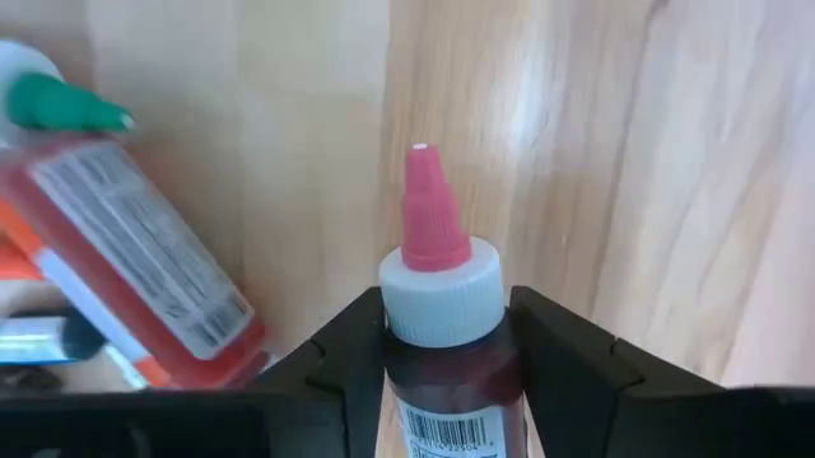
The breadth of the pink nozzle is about 0.01 meters.
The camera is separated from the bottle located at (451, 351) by 0.08 meters.
